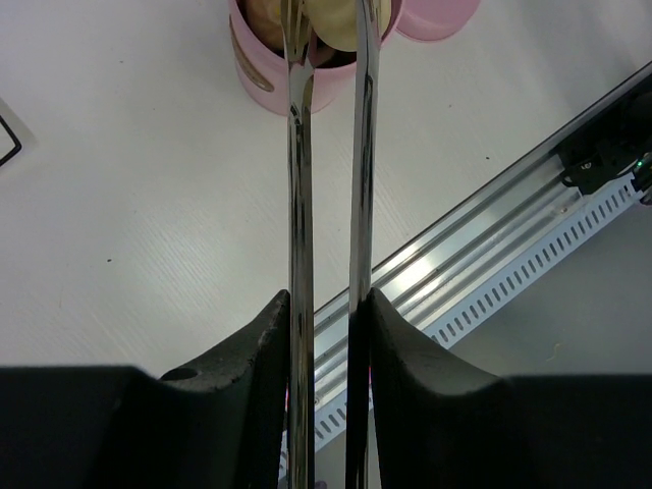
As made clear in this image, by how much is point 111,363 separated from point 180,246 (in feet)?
0.432

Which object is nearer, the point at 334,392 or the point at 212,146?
the point at 212,146

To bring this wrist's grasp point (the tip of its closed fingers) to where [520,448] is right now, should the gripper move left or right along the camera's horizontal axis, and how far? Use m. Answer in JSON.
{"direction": "right", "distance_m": 0.017}

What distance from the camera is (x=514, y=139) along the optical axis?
43.4 cm

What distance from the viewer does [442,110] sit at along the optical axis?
1.356 ft

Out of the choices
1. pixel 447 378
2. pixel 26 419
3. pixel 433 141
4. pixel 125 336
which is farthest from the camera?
pixel 433 141

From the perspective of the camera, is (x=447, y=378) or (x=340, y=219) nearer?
(x=447, y=378)

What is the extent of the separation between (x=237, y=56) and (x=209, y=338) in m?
0.260

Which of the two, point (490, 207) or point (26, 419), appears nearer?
point (26, 419)

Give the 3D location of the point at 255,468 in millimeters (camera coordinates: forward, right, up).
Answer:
(72, -14, -40)

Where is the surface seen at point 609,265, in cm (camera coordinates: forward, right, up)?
(48.5, 34.1, -2.4)

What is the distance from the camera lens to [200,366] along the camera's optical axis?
80 millimetres

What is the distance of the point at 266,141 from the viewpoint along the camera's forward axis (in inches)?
14.99

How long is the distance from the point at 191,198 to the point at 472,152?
0.293 m

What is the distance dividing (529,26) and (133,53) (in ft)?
1.300

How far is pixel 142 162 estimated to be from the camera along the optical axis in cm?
36.0

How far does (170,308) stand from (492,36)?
1.407 ft

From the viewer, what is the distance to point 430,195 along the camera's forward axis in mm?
423

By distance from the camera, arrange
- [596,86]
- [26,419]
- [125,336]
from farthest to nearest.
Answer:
[596,86], [125,336], [26,419]

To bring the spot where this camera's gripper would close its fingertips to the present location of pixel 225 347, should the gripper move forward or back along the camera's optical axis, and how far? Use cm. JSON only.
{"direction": "back", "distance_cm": 5.8}

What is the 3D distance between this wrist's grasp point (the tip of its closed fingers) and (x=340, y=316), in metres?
0.277

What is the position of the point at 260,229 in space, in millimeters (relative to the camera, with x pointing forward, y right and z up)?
(391, -70, 16)

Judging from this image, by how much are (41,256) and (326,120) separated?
29.0 centimetres

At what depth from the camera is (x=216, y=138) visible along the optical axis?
1.217ft

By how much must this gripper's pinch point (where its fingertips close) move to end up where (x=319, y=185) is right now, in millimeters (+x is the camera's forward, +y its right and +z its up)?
(248, -10, 78)

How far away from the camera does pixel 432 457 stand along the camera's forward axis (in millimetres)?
55

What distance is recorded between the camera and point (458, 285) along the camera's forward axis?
0.444 meters
